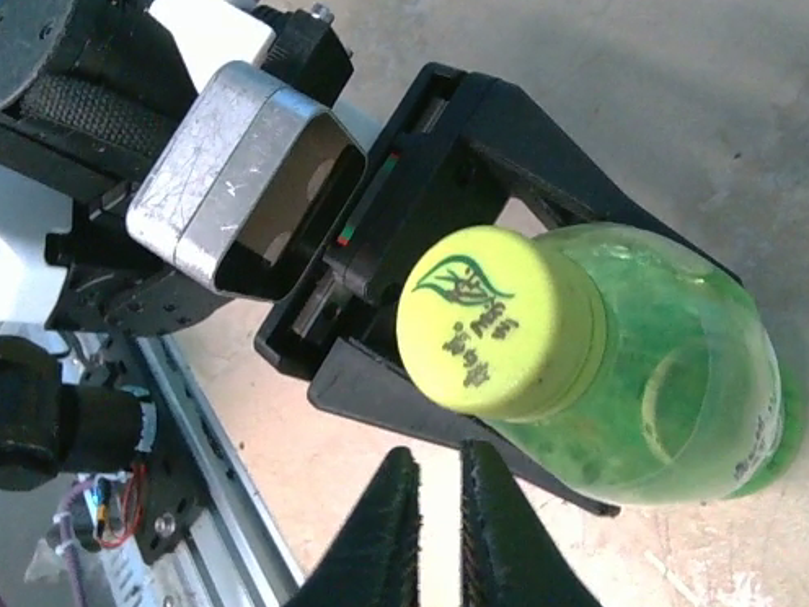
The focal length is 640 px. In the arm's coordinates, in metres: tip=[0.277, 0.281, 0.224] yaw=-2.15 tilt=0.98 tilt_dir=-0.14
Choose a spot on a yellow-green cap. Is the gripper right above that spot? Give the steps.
Yellow-green cap: at (501, 319)
Going straight down, the gripper lands at: (556, 484)
Error right in the picture ~ 0.012 m, ignoring height (the point only appears left of the landing spot because of the viewpoint)
Error up in the picture ~ 0.021 m
Picture right, in the arm's axes = (cos(yaw), sin(yaw)) = (cos(-2.15), sin(-2.15)) = (-0.547, -0.837)
Picture up, in the arm's axes = (-sin(yaw), cos(yaw)) = (0.837, -0.547)
Move = error right * picture right + error up * picture up = 0.012 * (-0.547, -0.837) + 0.021 * (0.837, -0.547) = (0.011, -0.022) m
New position = tip + move = (0.277, 0.281) + (0.011, -0.022) = (0.288, 0.259) m
Length of the move = sqrt(0.011**2 + (-0.022)**2) = 0.025 m
Lined up (within 0.02 m)? 0.025 >= 0.02, so no
